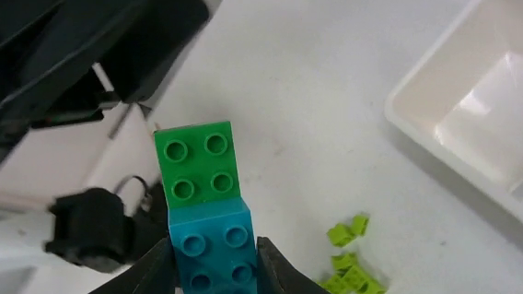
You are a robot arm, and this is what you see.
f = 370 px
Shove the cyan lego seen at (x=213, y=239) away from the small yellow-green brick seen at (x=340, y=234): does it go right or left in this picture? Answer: left
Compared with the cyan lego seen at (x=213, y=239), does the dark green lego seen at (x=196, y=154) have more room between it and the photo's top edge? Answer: no
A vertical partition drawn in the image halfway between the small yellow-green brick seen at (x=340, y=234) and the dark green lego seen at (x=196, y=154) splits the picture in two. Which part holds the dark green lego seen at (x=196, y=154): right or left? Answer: left
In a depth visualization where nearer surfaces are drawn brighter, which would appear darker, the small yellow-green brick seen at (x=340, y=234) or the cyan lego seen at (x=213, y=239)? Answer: the small yellow-green brick
